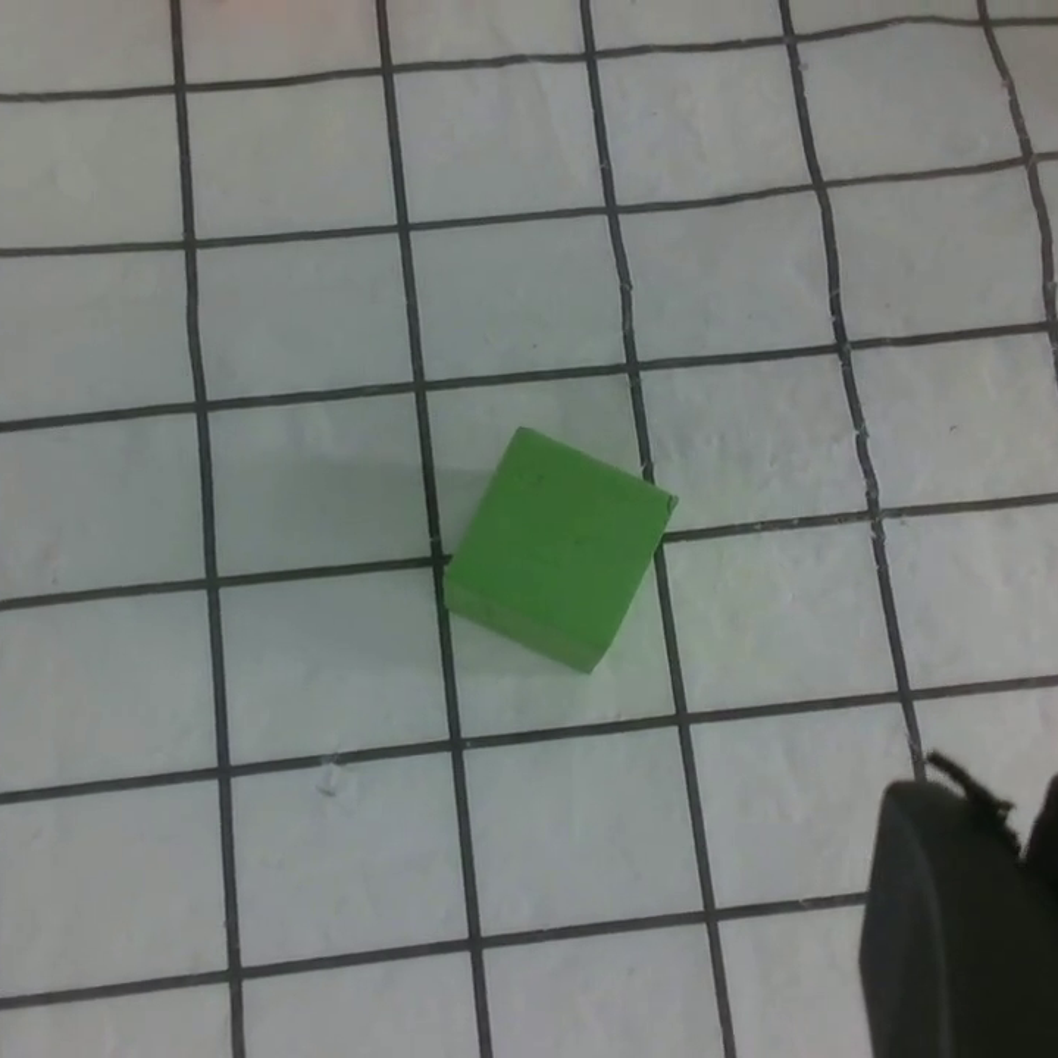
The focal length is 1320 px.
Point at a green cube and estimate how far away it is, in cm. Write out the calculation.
Location: (563, 538)
Endpoints: (513, 639), (599, 462)
Size in the image = √((599 - 513)² + (639 - 462)²) = 197 px
Actual size ≈ 4.0 cm
Distance from the camera = focal length × actual size / size in the image = 1320 × 4.0 / 197 = 26.8 cm
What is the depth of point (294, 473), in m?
0.289
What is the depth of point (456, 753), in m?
0.276
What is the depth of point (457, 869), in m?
0.270
